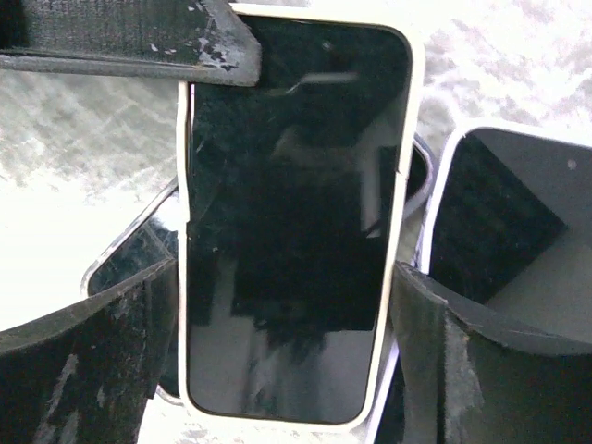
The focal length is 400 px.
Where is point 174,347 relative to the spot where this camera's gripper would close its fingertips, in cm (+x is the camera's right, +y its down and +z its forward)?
(-4.7, 3.5, 2.1)

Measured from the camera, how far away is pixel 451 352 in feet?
0.27

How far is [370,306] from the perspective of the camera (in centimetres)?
13.9

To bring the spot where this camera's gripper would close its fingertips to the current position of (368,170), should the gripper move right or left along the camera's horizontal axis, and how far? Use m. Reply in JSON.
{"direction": "right", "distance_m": 0.027}

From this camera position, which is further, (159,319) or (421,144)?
(421,144)

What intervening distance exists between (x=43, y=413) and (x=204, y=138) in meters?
0.09

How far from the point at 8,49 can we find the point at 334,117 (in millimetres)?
91

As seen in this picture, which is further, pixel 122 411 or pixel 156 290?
pixel 156 290

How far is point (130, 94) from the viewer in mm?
182

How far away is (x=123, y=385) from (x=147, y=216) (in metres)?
0.09

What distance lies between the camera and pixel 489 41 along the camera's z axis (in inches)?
6.19

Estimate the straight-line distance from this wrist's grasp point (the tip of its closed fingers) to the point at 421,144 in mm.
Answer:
72

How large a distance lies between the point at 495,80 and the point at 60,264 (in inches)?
8.16

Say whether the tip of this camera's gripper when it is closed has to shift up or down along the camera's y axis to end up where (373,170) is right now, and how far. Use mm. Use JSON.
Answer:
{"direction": "up", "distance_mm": 34}

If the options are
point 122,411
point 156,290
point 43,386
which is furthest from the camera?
point 156,290

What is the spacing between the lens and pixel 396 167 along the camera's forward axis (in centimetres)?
12.8

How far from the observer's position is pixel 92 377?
0.08m

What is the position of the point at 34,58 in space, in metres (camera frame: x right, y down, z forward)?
(-0.069, -0.043, 0.105)

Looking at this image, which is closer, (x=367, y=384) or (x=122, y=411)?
(x=122, y=411)

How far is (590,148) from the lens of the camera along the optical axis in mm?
143

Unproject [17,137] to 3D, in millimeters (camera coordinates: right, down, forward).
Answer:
(-134, -40, 191)

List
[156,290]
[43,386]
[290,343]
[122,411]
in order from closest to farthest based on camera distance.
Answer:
[43,386] → [122,411] → [156,290] → [290,343]

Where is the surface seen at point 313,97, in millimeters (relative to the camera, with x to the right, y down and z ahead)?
(5, -38, 123)

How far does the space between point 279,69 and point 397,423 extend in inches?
5.41

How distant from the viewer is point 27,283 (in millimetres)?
192

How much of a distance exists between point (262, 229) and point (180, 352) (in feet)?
0.18

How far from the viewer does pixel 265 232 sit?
134 millimetres
